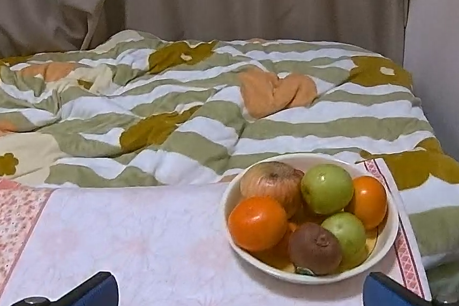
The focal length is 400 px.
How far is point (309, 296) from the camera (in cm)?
38.9
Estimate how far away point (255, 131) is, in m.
0.966
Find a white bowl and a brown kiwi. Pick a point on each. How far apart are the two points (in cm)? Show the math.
White bowl: pixel (379, 249), depth ~ 40.1 cm
Brown kiwi: pixel (313, 249), depth ~ 35.5 cm
Gap across the image ~ 8.2 cm
Depth gap = 40.1 - 35.5 = 4.6 cm
Distance = sqrt(gap across the image**2 + depth gap**2) = sqrt(8.2**2 + 4.6**2) = 9.4 cm
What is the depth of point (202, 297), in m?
0.395
